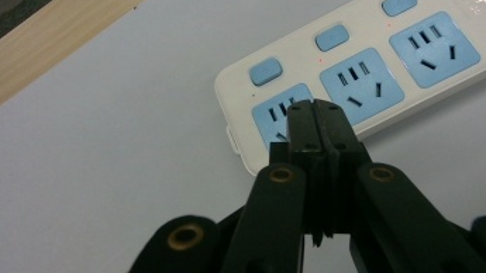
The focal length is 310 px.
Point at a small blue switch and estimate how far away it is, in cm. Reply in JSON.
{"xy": [265, 72], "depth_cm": 17.3}
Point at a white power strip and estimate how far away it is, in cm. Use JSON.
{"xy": [440, 28], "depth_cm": 16.1}
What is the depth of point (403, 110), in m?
0.15
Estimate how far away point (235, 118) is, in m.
0.17
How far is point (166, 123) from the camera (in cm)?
21.4
